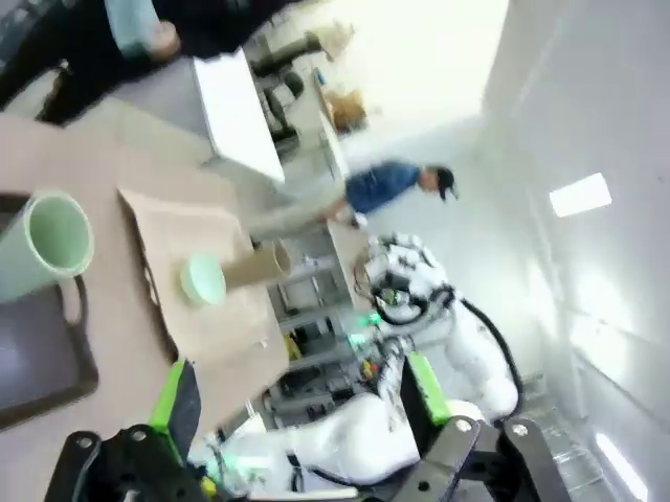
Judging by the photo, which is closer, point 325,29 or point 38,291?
point 38,291

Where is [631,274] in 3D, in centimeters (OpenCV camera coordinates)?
(209.9, 10.9, 202.7)

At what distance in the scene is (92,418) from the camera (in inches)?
16.66

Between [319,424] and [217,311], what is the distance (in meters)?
0.392

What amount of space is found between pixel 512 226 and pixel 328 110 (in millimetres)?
3031

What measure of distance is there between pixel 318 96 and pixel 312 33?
0.874m

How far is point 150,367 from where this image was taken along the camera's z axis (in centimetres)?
57.3

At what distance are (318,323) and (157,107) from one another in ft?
6.539

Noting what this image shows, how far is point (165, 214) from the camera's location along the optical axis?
719 millimetres

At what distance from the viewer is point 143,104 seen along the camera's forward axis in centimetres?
223.6

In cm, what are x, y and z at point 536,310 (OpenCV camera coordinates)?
(294.6, 72.4, 478.0)

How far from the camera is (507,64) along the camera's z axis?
3033 mm

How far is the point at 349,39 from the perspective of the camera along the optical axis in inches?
130.97

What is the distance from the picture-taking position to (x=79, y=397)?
1.287 feet

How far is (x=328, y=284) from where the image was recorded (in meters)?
4.237

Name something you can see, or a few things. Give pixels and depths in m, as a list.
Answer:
- green cup [47, 246]: 0.354 m

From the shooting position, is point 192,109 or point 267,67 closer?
point 192,109

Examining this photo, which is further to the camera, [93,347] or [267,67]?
[267,67]
